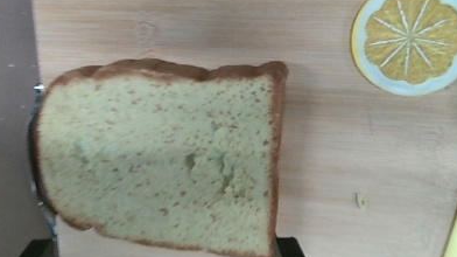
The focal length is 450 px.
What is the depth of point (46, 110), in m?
0.261
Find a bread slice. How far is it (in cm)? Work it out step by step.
Pixel: (157, 150)
Endpoints: (35, 143), (277, 162)
Apparent span = sqrt((277 - 35)^2 + (162 - 143)^2) = 243 px
Real span: about 14.2 cm
Depth = focal length * real span / apparent span = 450 * 14.2 / 243 = 26.3 cm
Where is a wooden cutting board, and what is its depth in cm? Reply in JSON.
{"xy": [357, 140], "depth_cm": 24.7}
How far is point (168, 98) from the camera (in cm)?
24.5
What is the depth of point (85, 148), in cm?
26.4
